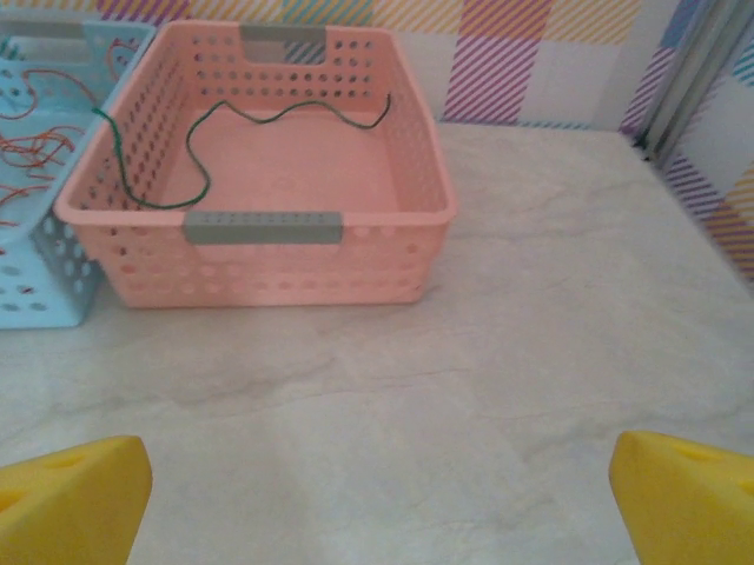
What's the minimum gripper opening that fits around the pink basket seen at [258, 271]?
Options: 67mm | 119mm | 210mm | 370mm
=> 210mm
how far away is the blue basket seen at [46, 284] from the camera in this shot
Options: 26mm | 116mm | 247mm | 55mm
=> 247mm
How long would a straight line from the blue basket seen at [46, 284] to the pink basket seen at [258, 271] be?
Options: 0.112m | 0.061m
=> 0.112m
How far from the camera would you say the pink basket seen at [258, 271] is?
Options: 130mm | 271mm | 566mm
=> 271mm
